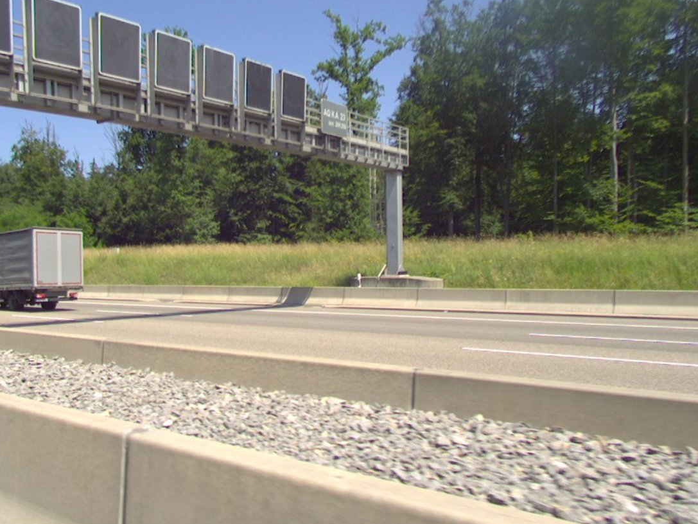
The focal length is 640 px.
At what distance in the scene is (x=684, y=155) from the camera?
5402 cm

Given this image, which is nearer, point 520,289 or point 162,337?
point 162,337

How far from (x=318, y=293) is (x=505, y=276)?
8143 mm

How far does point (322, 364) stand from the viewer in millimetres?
10185

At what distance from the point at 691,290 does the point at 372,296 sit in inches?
447

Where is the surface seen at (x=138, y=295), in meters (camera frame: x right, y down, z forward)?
(-12.26, 1.88, 35.99)

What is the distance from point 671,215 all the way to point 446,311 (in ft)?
113

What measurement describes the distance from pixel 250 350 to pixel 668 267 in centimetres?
1984

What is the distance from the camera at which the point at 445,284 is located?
29.8 meters

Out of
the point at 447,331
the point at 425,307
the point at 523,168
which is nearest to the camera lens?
the point at 447,331

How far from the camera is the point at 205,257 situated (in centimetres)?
4392

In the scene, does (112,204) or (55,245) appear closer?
(55,245)

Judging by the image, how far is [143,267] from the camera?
40.6m

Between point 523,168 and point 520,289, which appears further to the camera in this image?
point 523,168

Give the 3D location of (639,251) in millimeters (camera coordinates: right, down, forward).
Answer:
(11549, -399, 27860)

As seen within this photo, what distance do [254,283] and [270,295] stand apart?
706 cm

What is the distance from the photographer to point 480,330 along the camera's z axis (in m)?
17.0

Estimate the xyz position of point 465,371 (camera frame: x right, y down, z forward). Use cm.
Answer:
(168, 157, 978)

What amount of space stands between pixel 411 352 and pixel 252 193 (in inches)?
2603

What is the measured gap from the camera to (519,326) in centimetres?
1777

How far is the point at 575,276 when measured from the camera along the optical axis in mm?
27981

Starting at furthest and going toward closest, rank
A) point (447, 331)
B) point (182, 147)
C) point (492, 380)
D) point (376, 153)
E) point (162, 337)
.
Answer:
point (182, 147), point (376, 153), point (447, 331), point (162, 337), point (492, 380)

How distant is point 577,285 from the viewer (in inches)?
1070
